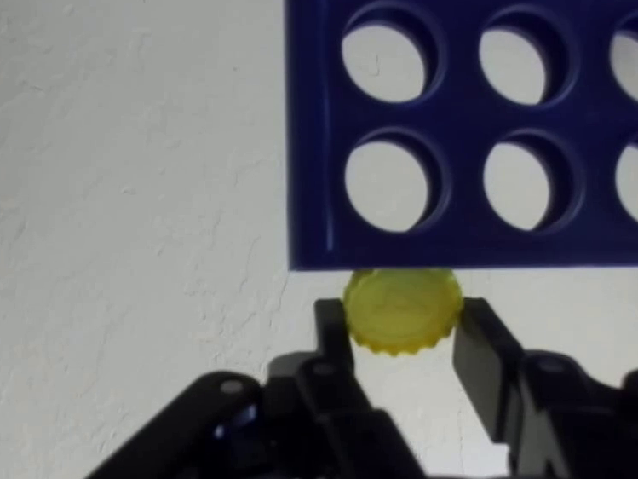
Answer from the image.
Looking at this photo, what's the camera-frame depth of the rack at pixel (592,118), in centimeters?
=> Maybe 16.1cm.
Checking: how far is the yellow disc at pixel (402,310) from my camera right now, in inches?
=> That's 6.4in.
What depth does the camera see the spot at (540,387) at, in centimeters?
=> Estimated at 11.9cm.
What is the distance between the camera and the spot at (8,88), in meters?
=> 0.243m.
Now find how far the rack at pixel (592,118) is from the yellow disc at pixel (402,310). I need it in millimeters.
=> Straight line: 67mm.
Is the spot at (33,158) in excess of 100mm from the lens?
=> Yes
